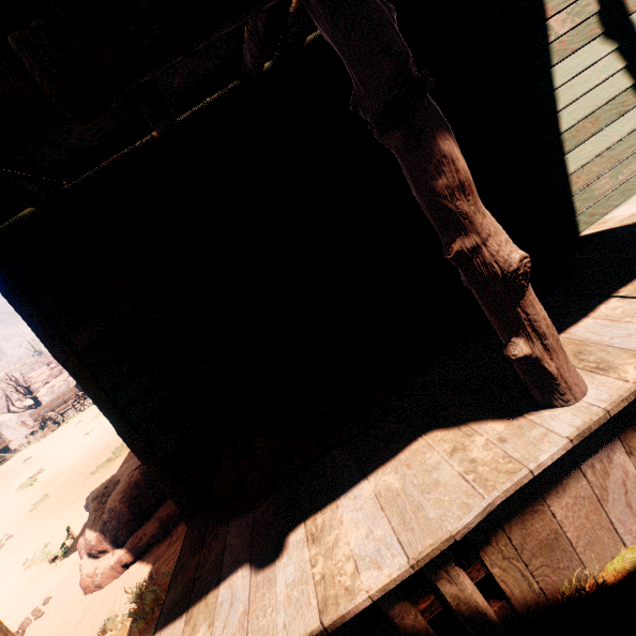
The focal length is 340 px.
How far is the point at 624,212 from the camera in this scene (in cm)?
367

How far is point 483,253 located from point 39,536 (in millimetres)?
11815

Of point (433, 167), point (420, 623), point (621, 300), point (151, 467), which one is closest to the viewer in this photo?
point (433, 167)

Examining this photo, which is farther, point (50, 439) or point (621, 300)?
point (50, 439)

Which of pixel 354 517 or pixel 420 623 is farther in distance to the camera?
pixel 354 517

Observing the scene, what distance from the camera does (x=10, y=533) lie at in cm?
941

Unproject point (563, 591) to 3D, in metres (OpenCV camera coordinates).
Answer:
(1.38, 1.53, 1.93)

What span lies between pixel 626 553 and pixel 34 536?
11.9 m

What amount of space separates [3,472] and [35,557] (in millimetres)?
11151

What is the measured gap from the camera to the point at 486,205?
3634 mm

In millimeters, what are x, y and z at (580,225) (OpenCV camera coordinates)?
(2949, -1046, 3826)

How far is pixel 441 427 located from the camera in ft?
7.77

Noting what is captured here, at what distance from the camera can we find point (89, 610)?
5.15m

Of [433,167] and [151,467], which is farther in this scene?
[151,467]

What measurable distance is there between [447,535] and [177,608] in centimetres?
198

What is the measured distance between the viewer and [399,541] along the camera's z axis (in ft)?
5.94

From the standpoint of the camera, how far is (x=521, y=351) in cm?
183

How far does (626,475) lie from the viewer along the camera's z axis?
192 centimetres

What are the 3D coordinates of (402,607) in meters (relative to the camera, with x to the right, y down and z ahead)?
(0.43, 1.48, 1.77)

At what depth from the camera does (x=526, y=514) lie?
185 centimetres

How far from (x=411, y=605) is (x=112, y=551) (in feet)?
20.2

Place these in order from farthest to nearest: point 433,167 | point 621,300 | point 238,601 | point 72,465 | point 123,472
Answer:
point 72,465 → point 123,472 → point 621,300 → point 238,601 → point 433,167

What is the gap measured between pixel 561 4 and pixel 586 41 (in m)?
0.46
